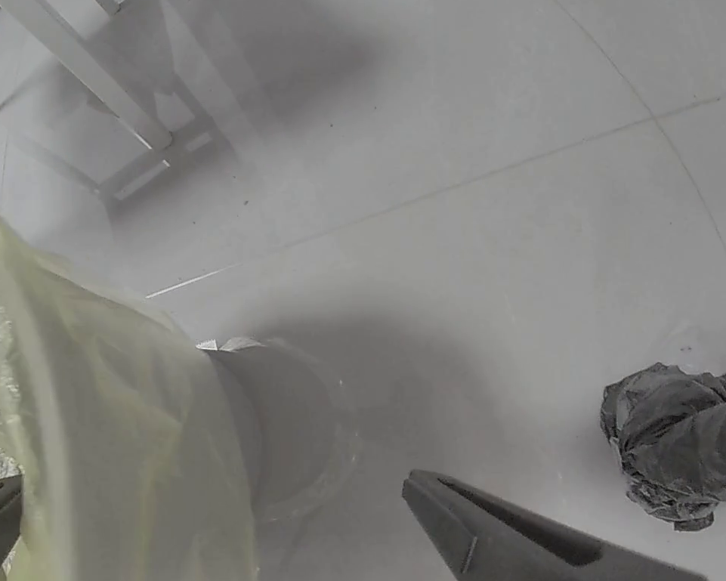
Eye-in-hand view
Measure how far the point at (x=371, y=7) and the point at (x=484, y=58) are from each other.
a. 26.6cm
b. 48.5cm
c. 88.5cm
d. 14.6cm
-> d
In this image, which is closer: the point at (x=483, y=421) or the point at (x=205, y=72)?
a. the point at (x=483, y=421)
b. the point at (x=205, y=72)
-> a
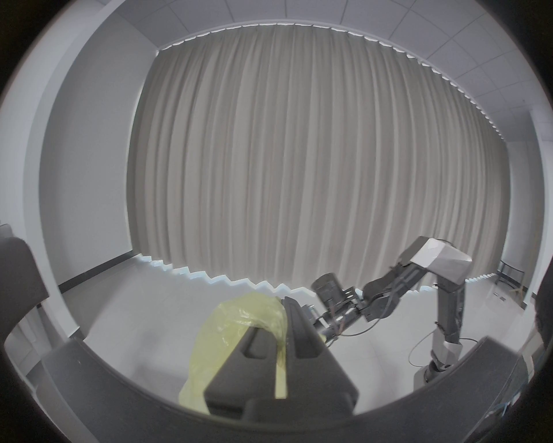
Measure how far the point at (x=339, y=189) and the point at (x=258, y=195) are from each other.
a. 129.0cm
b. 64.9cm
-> b
